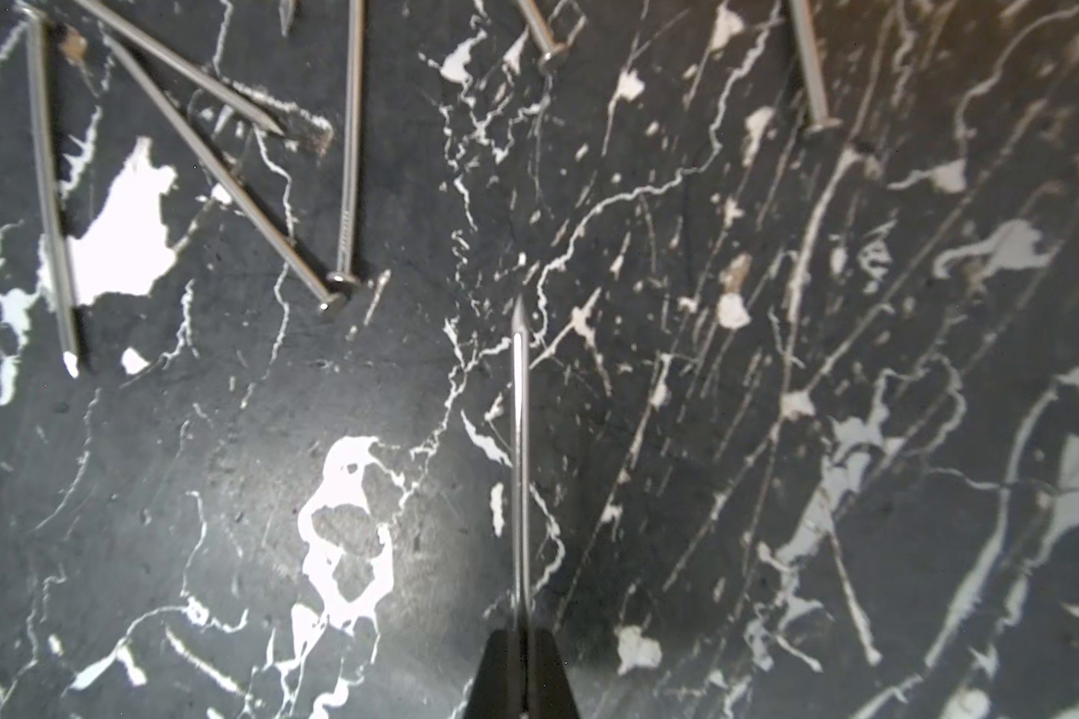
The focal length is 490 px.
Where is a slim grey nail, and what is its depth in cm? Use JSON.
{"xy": [189, 135], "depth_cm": 10.9}
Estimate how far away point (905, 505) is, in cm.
10.6
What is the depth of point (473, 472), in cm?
11.2
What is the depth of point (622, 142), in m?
0.105
